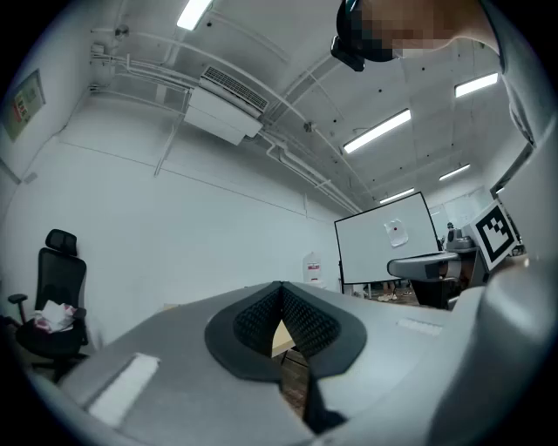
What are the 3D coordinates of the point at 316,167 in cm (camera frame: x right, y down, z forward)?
(76.1, -110.7, 257.5)

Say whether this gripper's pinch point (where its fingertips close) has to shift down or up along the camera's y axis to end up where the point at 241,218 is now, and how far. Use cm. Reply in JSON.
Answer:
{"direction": "up", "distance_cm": 8.6}

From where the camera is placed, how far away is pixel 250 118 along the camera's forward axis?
52.59 inches

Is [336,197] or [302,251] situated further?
[336,197]

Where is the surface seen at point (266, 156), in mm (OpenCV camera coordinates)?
(-248, -1232, 2355)

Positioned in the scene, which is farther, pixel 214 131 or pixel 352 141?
pixel 352 141

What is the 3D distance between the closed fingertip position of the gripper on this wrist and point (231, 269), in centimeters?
144.8

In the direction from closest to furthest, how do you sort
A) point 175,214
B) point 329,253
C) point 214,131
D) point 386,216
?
1. point 175,214
2. point 386,216
3. point 214,131
4. point 329,253

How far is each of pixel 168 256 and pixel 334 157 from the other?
12.122 ft

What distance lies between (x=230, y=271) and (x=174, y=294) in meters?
0.608

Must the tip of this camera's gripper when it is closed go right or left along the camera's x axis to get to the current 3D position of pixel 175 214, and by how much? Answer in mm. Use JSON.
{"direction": "left", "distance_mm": 1050}

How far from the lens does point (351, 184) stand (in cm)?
400.4

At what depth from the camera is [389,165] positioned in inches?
119.20

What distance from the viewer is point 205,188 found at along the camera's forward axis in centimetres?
141.4

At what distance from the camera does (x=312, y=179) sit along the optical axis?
2373 millimetres

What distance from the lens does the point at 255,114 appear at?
4.431ft

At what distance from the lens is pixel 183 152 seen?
131.5 centimetres

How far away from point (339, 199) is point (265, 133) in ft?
7.753

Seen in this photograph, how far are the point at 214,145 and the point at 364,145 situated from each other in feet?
10.347

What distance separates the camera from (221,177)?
1601mm

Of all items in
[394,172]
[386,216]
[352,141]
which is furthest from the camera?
[394,172]

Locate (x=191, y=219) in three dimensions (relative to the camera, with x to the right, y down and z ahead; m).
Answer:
(-0.916, -0.009, 1.224)

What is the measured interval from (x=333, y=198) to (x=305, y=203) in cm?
87.2

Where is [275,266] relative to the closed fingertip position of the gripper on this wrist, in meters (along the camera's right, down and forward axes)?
(-0.068, 0.579, 1.662)

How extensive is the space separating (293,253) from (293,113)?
2.412 metres

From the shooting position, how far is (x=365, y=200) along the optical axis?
4.588m

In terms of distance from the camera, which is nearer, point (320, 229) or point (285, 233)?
point (285, 233)
